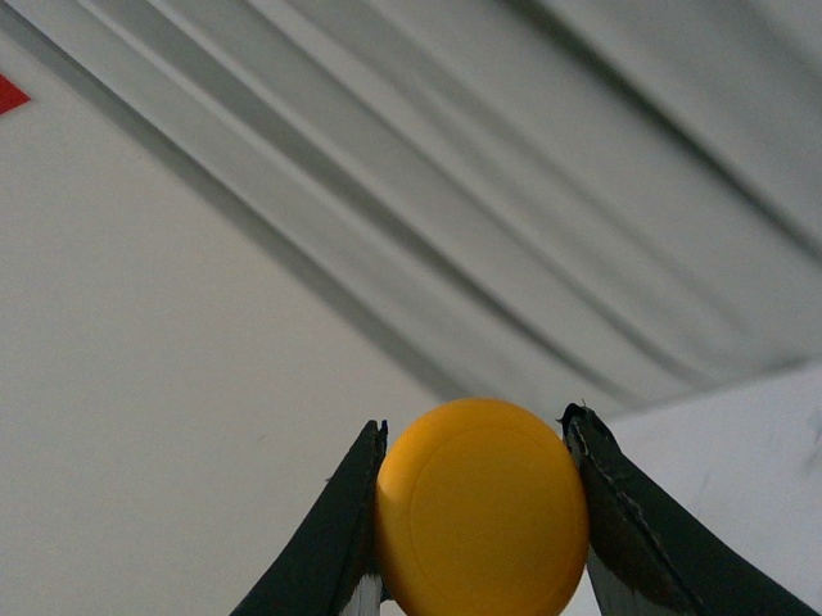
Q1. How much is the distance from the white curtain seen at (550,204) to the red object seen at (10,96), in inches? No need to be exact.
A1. About 36 inches

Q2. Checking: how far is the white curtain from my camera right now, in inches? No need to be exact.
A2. About 22 inches

